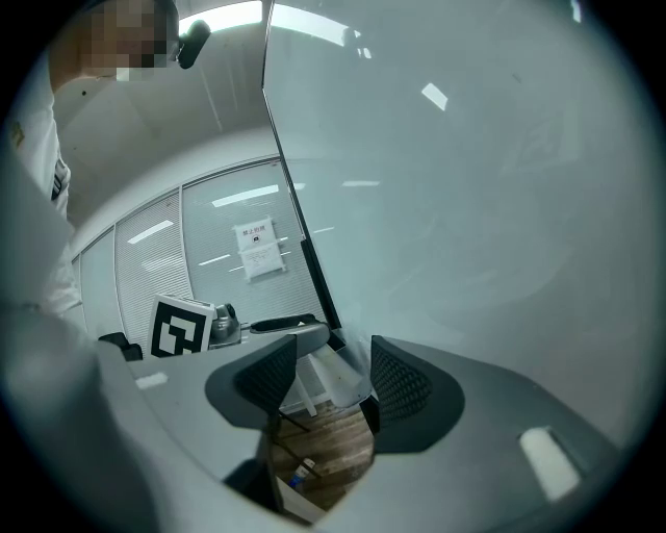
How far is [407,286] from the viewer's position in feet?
0.342

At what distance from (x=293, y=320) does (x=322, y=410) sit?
1.392 metres

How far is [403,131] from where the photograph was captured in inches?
2.62

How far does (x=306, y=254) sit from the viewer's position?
0.961 feet

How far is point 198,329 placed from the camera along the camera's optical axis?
107mm

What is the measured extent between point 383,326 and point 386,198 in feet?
0.384

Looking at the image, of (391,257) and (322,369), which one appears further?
(322,369)

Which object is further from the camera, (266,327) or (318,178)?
(266,327)

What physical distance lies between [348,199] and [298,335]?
0.141 metres

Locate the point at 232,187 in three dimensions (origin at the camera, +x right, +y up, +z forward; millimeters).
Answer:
(-922, 699, 1224)

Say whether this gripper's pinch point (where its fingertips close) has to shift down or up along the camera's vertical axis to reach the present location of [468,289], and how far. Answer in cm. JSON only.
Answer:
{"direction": "up", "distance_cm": 4.0}

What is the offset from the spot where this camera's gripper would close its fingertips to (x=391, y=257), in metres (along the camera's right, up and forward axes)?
(0.050, 0.058, 0.004)

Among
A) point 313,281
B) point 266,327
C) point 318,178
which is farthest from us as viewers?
point 313,281

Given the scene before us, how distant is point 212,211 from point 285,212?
26.25 inches

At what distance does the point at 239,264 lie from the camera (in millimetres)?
1168

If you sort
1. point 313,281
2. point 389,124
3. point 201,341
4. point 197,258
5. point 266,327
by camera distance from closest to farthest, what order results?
point 389,124
point 201,341
point 266,327
point 313,281
point 197,258

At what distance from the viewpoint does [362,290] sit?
0.165 m

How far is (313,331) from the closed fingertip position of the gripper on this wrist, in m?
0.056

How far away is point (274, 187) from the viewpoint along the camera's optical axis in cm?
131.3

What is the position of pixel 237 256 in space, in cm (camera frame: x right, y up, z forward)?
(-77.5, 5.9, 117.1)

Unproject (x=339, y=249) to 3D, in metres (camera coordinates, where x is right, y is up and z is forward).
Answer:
(0.008, 0.017, 0.184)

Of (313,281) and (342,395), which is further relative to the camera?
(313,281)

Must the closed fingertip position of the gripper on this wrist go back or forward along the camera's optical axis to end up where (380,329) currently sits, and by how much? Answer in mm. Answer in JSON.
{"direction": "forward", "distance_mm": 46}

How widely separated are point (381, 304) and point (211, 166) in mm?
1911

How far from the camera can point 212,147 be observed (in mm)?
1197

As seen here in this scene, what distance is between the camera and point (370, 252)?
132 mm

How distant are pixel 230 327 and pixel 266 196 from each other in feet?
4.627
